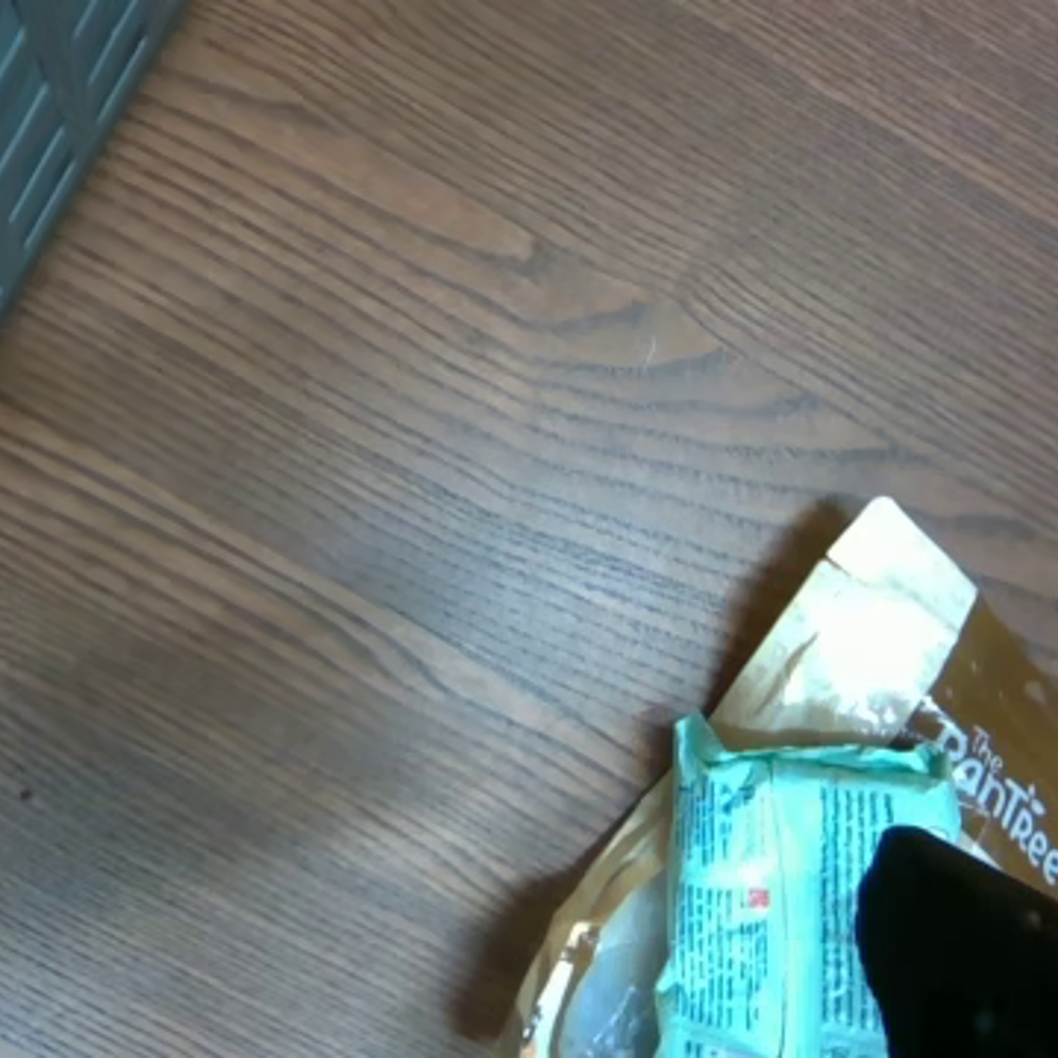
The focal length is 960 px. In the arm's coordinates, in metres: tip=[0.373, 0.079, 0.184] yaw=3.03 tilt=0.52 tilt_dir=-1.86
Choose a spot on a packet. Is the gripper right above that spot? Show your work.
Packet: pixel (889, 665)
Where the gripper would land: (330, 677)
Error right in the image ~ 0.154 m
Error up in the image ~ 0.007 m
Image right, in the arm's axes = (cos(yaw), sin(yaw)) = (cos(3.03), sin(3.03)) = (-0.994, 0.111)
Image up, in the arm's axes = (-sin(yaw), cos(yaw)) = (-0.111, -0.994)
Move = error right * image right + error up * image up = 0.154 * (-0.994, 0.111) + 0.007 * (-0.111, -0.994) = (-0.154, 0.010) m
New position = tip + move = (0.373, 0.079) + (-0.154, 0.010) = (0.219, 0.089) m
Length of the move = sqrt((-0.154)**2 + 0.010**2) = 0.154 m
Lined up (within 0.02 m)? 0.154 >= 0.02, so no
